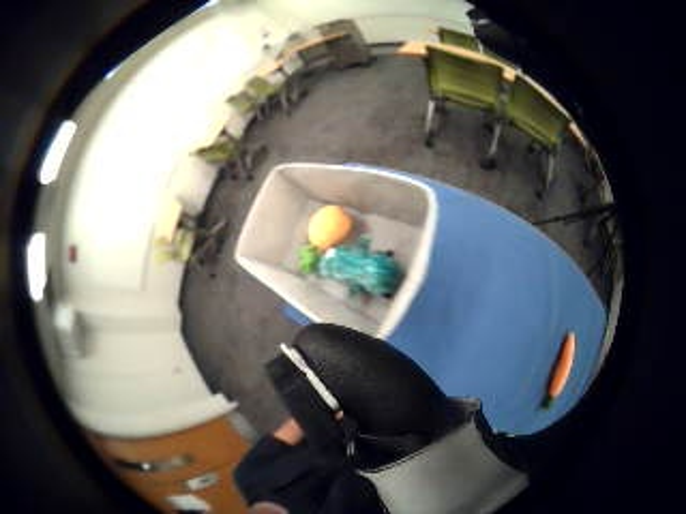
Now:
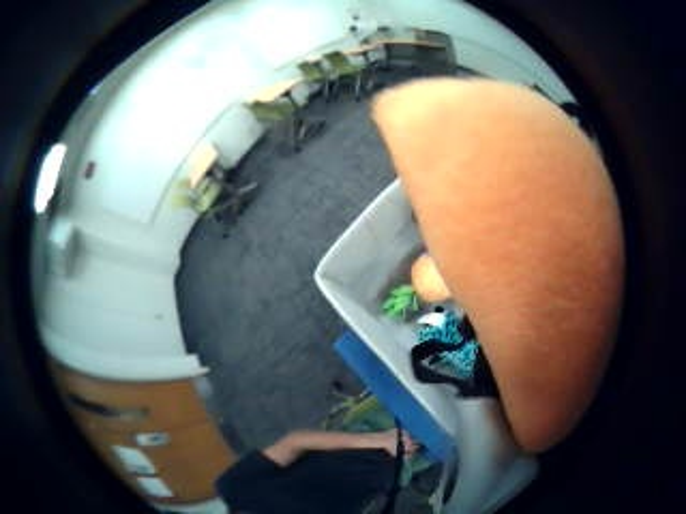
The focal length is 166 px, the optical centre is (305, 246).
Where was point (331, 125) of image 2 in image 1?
[272, 145]
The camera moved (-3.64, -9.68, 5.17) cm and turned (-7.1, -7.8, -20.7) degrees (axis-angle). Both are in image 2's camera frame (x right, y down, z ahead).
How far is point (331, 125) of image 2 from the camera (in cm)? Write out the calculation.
Same point in image 1: (272, 145)
Lens distortion: too large to triangulate
Depth ≈ 190.1 cm
